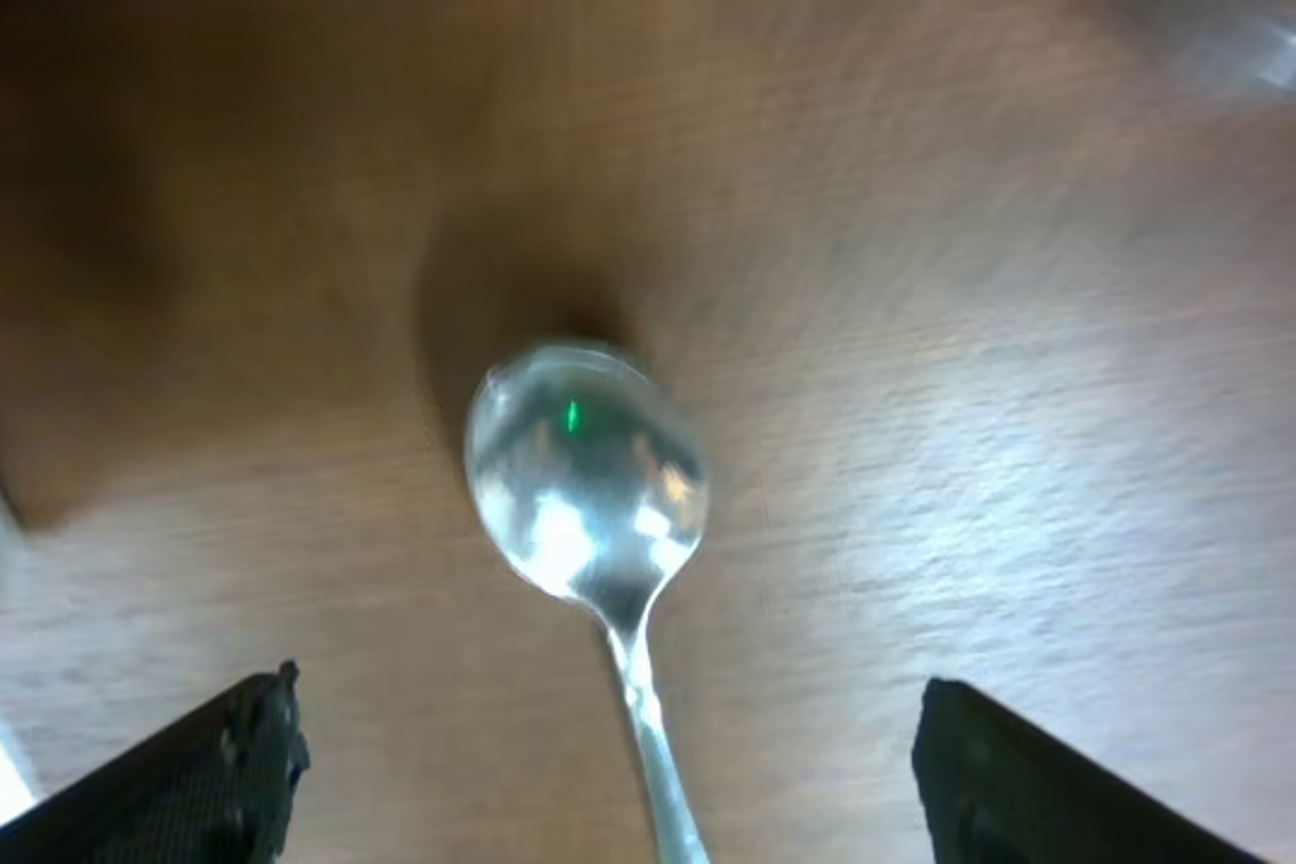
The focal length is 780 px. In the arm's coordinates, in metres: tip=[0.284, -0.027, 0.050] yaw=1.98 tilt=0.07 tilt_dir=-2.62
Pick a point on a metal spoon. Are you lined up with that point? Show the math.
Metal spoon: pixel (584, 454)
Spot straight below the gripper: (602, 545)
Gap right in the picture ≈ -0.004 m
Gap up in the picture ≈ 0.016 m
Picture right, in the arm's axes = (cos(yaw), sin(yaw)) = (cos(1.98), sin(1.98)) = (-0.398, 0.917)
Picture up, in the arm's axes = (-sin(yaw), cos(yaw)) = (-0.917, -0.398)
Move = gap right * picture right + gap up * picture up = -0.004 * (-0.398, 0.917) + 0.016 * (-0.917, -0.398) = (-0.013, -0.010) m
Target = tip + move = (0.284, -0.027) + (-0.013, -0.010) = (0.271, -0.037) m
Length of the move = sqrt((-0.013)^2 + (-0.010)^2) = 0.016 m
Lined up (within 0.02 m)? 0.016 < 0.02, so yes
